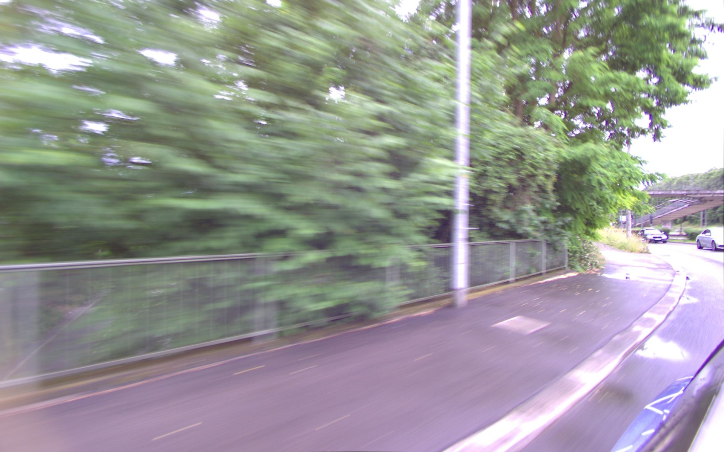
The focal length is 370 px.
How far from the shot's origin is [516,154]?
876 centimetres

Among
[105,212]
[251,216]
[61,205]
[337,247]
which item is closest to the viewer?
[61,205]

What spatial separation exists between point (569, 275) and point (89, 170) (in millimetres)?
11080

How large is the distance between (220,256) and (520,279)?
25.0 ft

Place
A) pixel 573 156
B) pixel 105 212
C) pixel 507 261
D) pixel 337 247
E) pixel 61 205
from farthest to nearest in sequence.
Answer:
pixel 573 156, pixel 507 261, pixel 337 247, pixel 105 212, pixel 61 205

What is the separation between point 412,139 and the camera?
19.9 feet

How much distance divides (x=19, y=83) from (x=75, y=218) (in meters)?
1.06

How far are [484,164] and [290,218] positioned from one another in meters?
6.34

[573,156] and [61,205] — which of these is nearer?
[61,205]

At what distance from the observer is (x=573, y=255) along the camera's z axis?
41.9ft

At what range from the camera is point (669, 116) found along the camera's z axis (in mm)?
14024

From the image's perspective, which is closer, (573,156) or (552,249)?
(573,156)

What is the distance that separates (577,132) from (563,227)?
537 centimetres

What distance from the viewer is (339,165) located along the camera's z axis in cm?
522

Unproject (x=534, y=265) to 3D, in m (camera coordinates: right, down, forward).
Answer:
(4.90, 1.15, 10.30)

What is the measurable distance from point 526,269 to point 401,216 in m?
5.46

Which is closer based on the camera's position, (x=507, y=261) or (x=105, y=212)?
(x=105, y=212)

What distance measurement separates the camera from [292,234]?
4.08 metres

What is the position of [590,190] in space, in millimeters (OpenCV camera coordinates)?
(6281, -800, 10065)

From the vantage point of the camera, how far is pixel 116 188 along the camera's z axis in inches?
160

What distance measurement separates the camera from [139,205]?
11.8 ft

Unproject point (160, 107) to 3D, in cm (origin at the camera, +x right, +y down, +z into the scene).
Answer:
(-206, -115, 392)

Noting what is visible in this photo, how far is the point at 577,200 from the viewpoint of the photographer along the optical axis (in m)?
10.9
